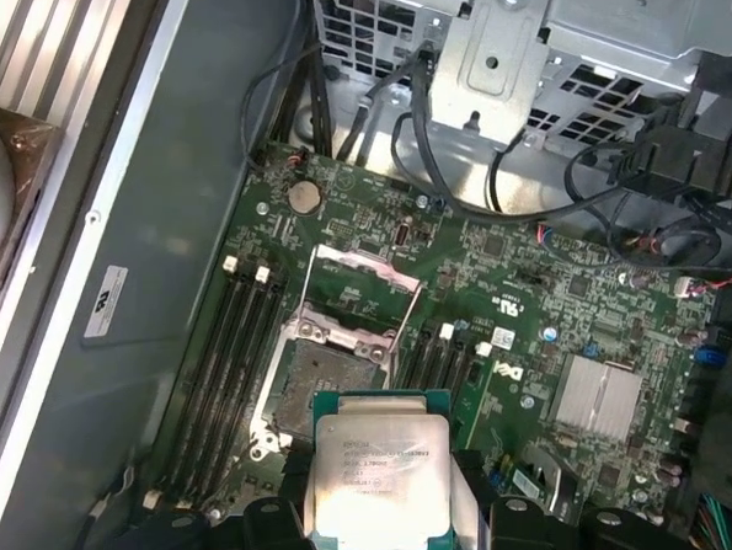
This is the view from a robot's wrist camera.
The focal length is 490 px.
Looking at point (326,427) and point (370,58), the one further back is point (370,58).
Between point (457,417) and point (37,405), the lens is nearest to point (37,405).
In this photo, of the cpu at (380,470) and point (680,10), the one closer to the camera is the cpu at (380,470).
The distance between the lens and point (406,286) is 12 inches.
Measured from the camera, point (106,137) is 6 inches away.
The actual distance between point (406,286) and the cpu at (380,470) is close to 6 inches.
